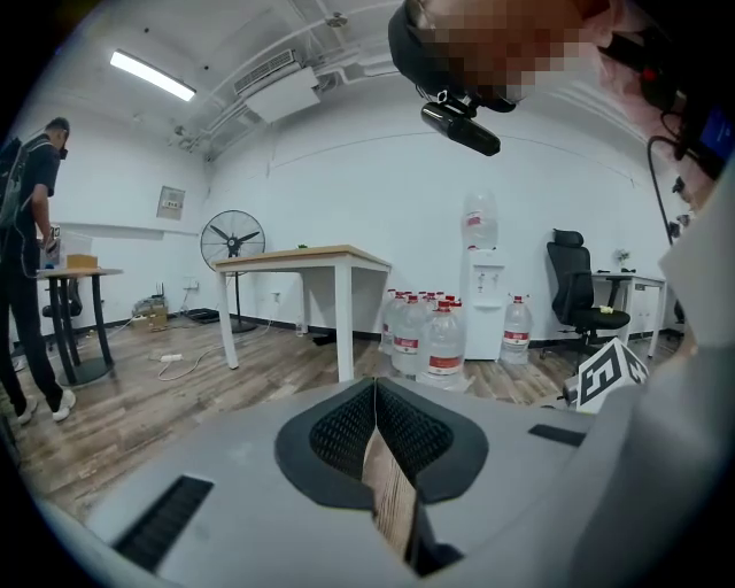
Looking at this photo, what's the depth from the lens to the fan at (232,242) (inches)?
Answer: 63.6
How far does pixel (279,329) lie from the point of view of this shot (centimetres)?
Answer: 193.0
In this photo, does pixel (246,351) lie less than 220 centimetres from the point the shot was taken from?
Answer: Yes.
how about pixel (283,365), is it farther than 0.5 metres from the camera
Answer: Yes.
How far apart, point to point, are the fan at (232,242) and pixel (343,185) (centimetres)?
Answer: 139.4
